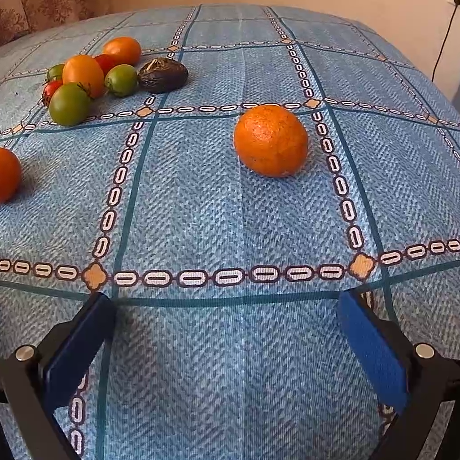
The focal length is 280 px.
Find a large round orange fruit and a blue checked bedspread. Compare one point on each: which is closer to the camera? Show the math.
Large round orange fruit: at (270, 138), depth ~ 12.5 cm
Blue checked bedspread: at (235, 389), depth ~ 8.9 cm
Comparison: 8.9 < 12.5
Closer to the camera: blue checked bedspread
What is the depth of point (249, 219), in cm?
13.4
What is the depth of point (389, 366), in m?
0.062
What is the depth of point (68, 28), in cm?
37.4
